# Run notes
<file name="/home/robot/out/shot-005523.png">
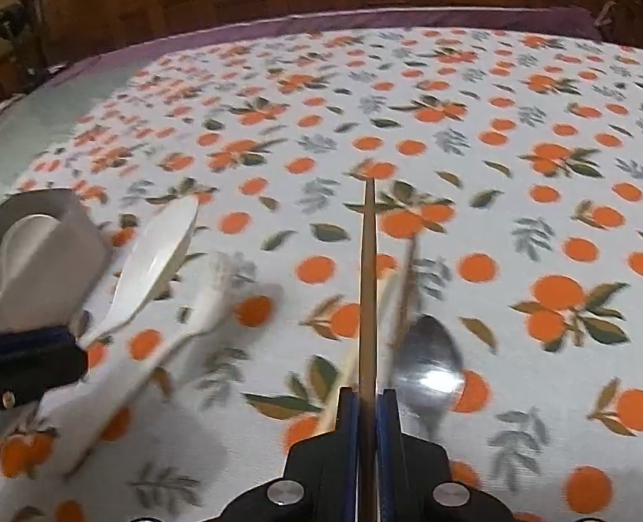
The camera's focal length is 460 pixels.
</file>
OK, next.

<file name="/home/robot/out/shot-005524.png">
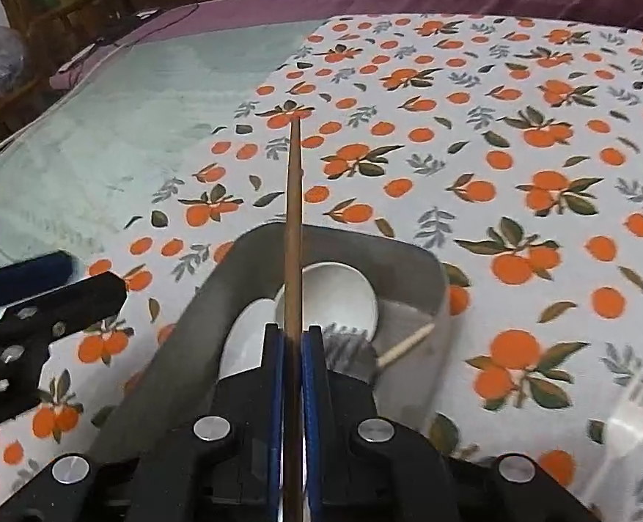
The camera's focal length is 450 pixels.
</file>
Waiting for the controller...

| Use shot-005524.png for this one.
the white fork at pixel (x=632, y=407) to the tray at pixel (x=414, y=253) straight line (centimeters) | 14.3 |
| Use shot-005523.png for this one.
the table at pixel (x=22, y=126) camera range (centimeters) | 69.2 |
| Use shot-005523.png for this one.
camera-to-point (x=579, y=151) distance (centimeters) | 28.9 |
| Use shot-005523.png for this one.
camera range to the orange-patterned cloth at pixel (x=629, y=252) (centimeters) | 21.5 |
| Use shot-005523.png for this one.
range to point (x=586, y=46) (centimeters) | 44.5 |
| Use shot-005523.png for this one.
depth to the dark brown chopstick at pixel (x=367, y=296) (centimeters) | 15.3 |
